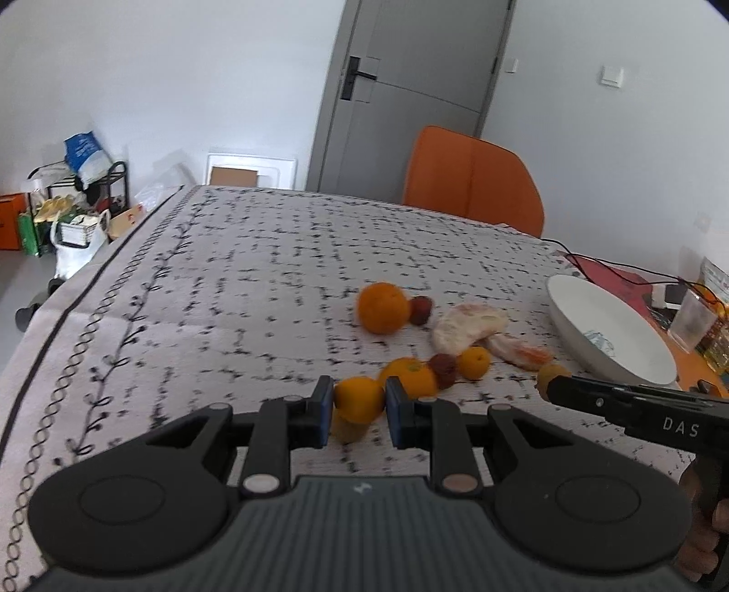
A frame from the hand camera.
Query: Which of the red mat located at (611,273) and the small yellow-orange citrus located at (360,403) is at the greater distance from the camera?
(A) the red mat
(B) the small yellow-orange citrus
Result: (A)
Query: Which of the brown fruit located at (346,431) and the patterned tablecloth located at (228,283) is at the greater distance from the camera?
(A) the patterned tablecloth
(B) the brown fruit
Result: (A)
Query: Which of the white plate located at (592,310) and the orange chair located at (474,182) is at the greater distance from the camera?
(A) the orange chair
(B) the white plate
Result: (A)
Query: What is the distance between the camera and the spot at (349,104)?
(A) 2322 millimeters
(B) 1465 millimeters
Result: (B)
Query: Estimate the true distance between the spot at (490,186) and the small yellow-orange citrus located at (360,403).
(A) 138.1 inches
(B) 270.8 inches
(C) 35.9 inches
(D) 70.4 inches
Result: (C)
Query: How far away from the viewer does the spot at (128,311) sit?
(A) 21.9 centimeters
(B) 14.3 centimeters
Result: (A)
